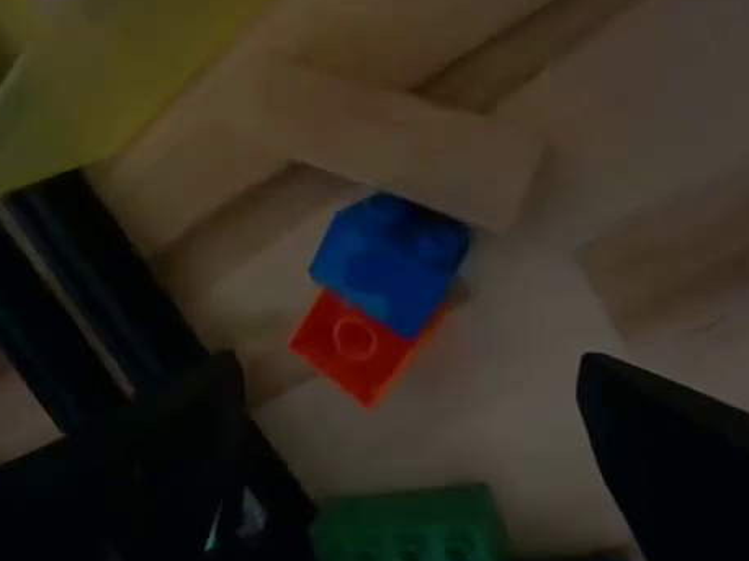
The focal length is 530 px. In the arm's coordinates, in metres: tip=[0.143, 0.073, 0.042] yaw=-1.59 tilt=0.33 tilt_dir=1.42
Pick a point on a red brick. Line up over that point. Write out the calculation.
Red brick: pixel (358, 349)
Spot straight below the gripper: (463, 300)
Gap right in the image ≈ -0.024 m
Gap up in the image ≈ -0.008 m
Image right, in the arm's axes = (cos(yaw), sin(yaw)) = (cos(-1.59), sin(-1.59)) = (-0.019, -1.000)
Image up, in the arm's axes = (-sin(yaw), cos(yaw)) = (1.000, -0.019)
Move = gap right · image right + gap up · image up = -0.024 · (-0.019, -1.000) + (-0.008) · (1.000, -0.019) = (-0.008, 0.024) m
Goal = tip + move = (0.143, 0.073) + (-0.008, 0.024) = (0.135, 0.097) m
Length of the move = √((-0.008)² + 0.024²) = 0.025 m
Lined up to begin with (within 0.02 m)? 0.025 ≥ 0.02, so no
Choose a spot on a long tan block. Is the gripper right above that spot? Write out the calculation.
Long tan block: pixel (399, 136)
Spot straight below the gripper: (463, 300)
Gap right in the image ≈ -0.016 m
Gap up in the image ≈ 0.048 m
Image right, in the arm's axes = (cos(yaw), sin(yaw)) = (cos(-1.59), sin(-1.59)) = (-0.019, -1.000)
Image up, in the arm's axes = (-sin(yaw), cos(yaw)) = (1.000, -0.019)
Move = gap right · image right + gap up · image up = -0.016 · (-0.019, -1.000) + 0.048 · (1.000, -0.019) = (0.048, 0.015) m
Goal = tip + move = (0.143, 0.073) + (0.048, 0.015) = (0.191, 0.088) m
Length of the move = √(0.048² + 0.015²) = 0.050 m
Lined up (within 0.02 m)? 0.050 ≥ 0.02, so no
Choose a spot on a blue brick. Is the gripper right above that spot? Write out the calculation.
Blue brick: pixel (391, 257)
Spot straight below the gripper: (463, 300)
Gap right in the image ≈ -0.012 m
Gap up in the image ≈ 0.020 m
Image right, in the arm's axes = (cos(yaw), sin(yaw)) = (cos(-1.59), sin(-1.59)) = (-0.019, -1.000)
Image up, in the arm's axes = (-sin(yaw), cos(yaw)) = (1.000, -0.019)
Move = gap right · image right + gap up · image up = -0.012 · (-0.019, -1.000) + 0.020 · (1.000, -0.019) = (0.020, 0.012) m
Goal = tip + move = (0.143, 0.073) + (0.020, 0.012) = (0.163, 0.085) m
Length of the move = √(0.020² + 0.012²) = 0.023 m
Lined up (within 0.02 m)? 0.023 ≥ 0.02, so no
